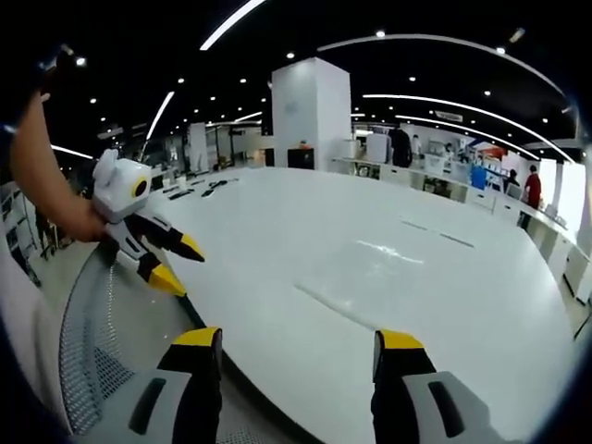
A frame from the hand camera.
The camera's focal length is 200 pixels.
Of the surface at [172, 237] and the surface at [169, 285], the surface at [169, 285] is lower.
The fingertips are 10.6 centimeters off the table.
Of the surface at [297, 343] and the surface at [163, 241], the surface at [163, 241] is higher.
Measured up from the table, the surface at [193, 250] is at 8.6 centimeters.
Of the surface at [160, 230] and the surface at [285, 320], the surface at [285, 320] is lower.
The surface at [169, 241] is 10.5 centimeters above the table.
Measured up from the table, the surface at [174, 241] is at 10.4 centimeters.
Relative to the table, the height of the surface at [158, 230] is 12.4 centimeters.
